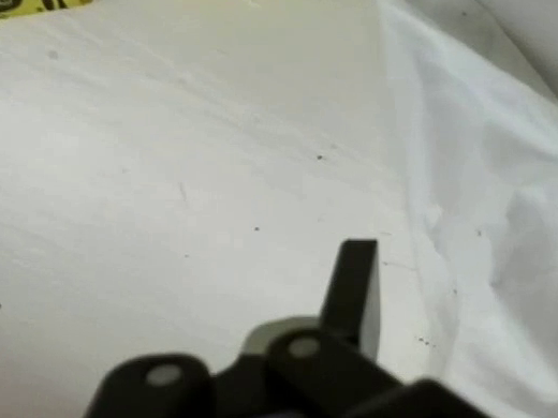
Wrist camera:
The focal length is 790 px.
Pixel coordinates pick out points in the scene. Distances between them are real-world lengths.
Prompt: distance between the point at column 169, row 151 and the point at column 482, row 274?
Response: 4.8 inches.

Prompt: In the actual world, the point at column 323, row 352 is how far from the point at column 175, row 196?
Response: 7.4 inches.

Prompt: please estimate depth for the point at column 169, row 151
Response: 11.5 inches.

